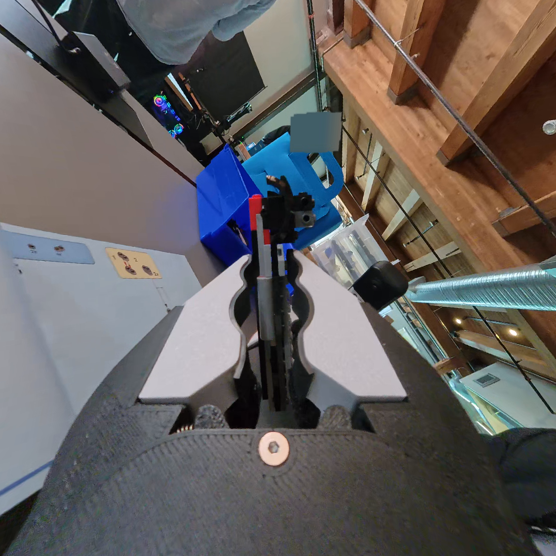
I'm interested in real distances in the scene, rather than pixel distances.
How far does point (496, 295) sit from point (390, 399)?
3895 mm

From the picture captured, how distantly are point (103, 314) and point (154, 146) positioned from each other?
38.9 centimetres

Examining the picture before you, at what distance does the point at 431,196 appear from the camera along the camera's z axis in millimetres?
3677

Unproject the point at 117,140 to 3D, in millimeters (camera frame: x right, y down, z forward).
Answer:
(-208, -177, 317)

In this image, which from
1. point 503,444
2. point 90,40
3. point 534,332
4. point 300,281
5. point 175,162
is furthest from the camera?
point 534,332

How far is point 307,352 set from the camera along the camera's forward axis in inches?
2.97

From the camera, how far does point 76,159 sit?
22.3cm

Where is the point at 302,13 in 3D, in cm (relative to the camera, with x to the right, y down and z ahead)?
(34.5, -393.1, 375.0)

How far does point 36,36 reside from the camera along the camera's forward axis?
279 millimetres

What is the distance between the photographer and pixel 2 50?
0.214 metres

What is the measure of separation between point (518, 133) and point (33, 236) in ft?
13.399

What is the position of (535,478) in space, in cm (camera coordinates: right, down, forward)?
(26.2, 20.5, 25.8)

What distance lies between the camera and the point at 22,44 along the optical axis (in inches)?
9.81

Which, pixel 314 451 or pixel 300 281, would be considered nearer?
pixel 314 451

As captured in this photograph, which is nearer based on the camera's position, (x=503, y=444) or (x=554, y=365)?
(x=503, y=444)

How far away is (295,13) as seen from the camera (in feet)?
12.140

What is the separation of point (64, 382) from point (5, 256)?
6.3cm

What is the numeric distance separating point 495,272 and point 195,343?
12.771ft

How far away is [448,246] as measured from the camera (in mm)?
4726

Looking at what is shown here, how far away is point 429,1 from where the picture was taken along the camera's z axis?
258.4 cm

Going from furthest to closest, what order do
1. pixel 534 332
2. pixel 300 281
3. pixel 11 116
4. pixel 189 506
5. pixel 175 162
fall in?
pixel 534 332 → pixel 175 162 → pixel 11 116 → pixel 300 281 → pixel 189 506

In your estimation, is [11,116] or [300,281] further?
[11,116]

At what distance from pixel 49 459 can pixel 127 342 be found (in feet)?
0.303
